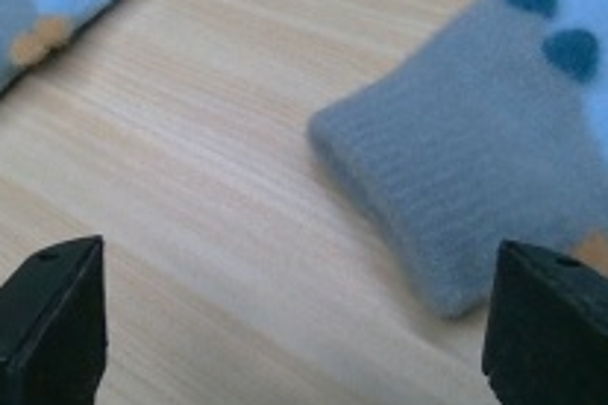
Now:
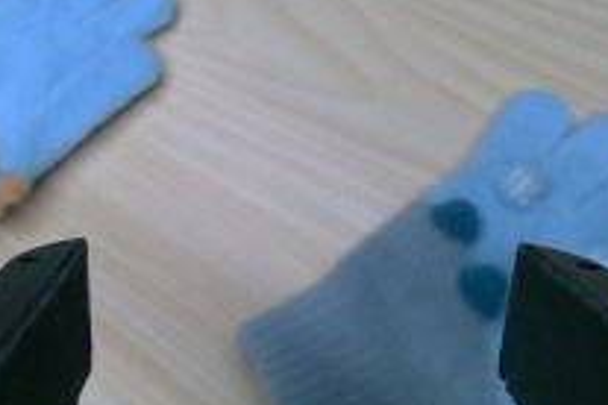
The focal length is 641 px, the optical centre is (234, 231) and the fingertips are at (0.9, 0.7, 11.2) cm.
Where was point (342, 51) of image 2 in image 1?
out of view
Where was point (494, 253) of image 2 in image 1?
[576, 25]
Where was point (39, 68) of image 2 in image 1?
out of view
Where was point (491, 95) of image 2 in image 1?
out of view
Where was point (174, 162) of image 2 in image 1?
[221, 5]
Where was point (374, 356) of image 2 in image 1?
[461, 125]
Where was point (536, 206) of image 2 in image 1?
out of view
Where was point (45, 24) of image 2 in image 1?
out of view
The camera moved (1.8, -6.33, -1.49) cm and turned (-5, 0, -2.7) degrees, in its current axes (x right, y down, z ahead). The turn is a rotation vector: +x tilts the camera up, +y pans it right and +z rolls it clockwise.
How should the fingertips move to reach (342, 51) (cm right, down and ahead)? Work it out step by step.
In image 1: out of view, so can't triangulate
Estimated depth ≈ 20.6 cm
Right of the camera = (x - centre x) × depth / focal length = (342 - 234) × 20.6 / 641 = 3.5 cm
Down from the camera = (y - centre y) × depth / focal length = (51 - 231) × 20.6 / 641 = -5.8 cm
Offset = (right, down, depth) - fingertips = (3.5, -5.8, 20.6) - (0.9, 0.7, 11.2) = (2.6, -6.5, 9.4) cm
Is that point where the fingertips would close? no
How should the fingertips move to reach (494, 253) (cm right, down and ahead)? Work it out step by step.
In image 1: (576, 25)
Lens distortion: small
Without the rotation = (576, 25) rotated by (5, 0, 2.7) degrees = (598, -21)
Parallax in y = -21 - 253 = -274 px
Pixels from centre = -21 - 231 = -252 px
Depth = (focal length × move down - pixels from centre × move ahead) / parallax = (641 × (-6.33) - (-252) × (-1.49)) / (-274) = (-4057.53 - 375.48) / (-274) = -4433.01 / (-274) = 16.2 cm
Right of the camera = (x - centre x) × depth / focal length = (494 - 234) × 16.2 / 641 = 6.6 cm
Down from the camera = (y - centre y) × depth / focal length = (253 - 231) × 16.2 / 641 = 0.6 cm
Offset = (right, down, depth) - fingertips = (6.6, 0.6, 16.2) - (0.9, 0.7, 11.2) = (5.7, -0.1, 5.0) cm
Is that point where the fingertips would close? no
